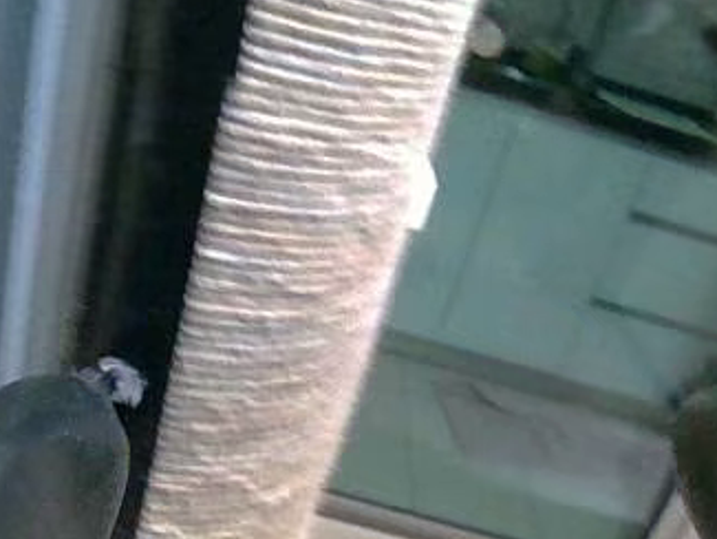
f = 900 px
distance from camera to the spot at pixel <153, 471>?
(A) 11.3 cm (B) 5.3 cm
A
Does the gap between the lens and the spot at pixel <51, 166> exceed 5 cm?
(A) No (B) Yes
B
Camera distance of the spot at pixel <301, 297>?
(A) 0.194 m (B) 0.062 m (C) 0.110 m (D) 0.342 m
C
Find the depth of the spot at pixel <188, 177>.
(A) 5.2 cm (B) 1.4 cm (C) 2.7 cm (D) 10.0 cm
D
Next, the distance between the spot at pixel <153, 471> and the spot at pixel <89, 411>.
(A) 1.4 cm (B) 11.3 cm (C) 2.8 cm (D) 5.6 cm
C
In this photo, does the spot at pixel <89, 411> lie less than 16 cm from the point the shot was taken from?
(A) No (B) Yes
B
